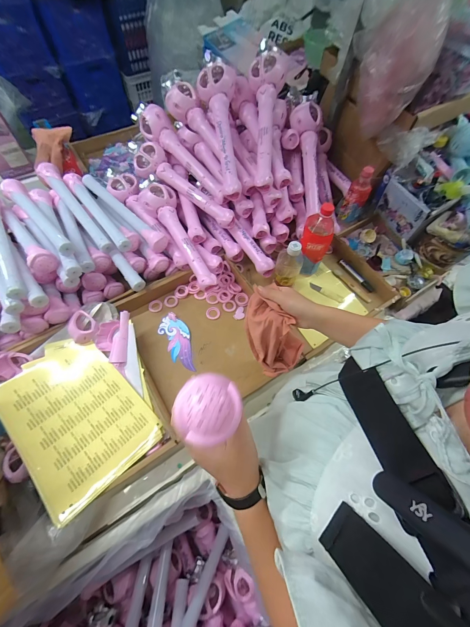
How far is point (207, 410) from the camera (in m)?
0.199
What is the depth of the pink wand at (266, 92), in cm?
68.6
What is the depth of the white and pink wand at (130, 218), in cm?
69.7
